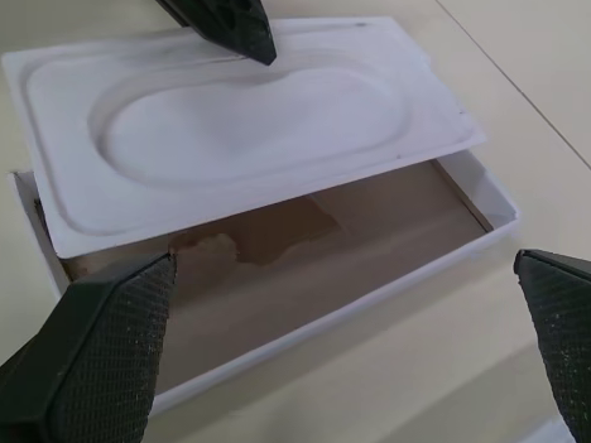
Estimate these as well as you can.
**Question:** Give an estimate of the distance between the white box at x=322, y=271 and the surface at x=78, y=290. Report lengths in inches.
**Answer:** 5.6in

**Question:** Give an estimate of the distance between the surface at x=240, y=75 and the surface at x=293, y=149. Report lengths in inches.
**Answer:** 1.5in

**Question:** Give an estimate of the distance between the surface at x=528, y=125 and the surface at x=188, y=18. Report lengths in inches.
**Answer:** 8.3in

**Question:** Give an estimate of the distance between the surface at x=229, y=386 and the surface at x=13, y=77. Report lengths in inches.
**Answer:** 5.1in

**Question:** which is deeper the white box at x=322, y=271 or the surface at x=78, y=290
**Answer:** the white box at x=322, y=271

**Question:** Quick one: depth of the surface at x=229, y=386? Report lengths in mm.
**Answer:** 179mm

